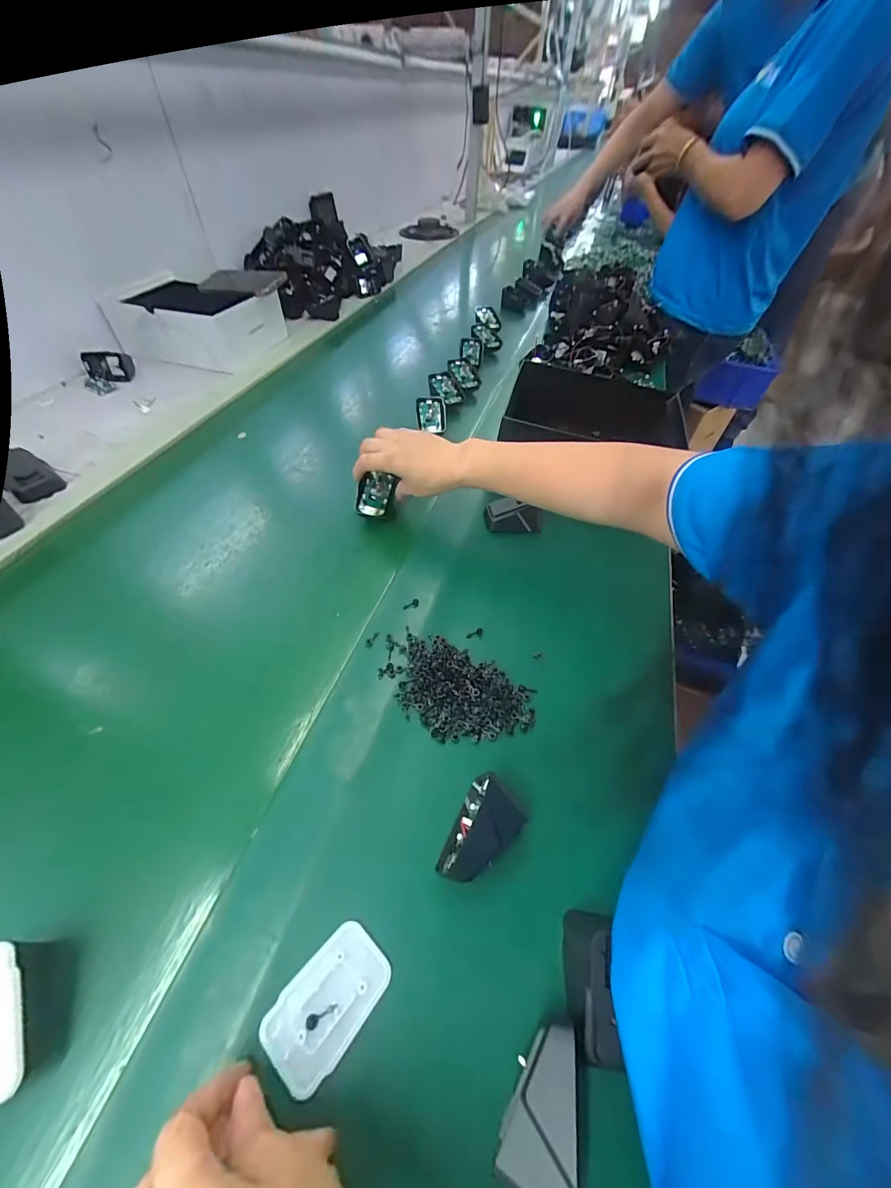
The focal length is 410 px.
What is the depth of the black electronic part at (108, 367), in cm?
68.9
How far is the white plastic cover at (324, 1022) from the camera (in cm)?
23.8
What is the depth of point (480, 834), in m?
0.27
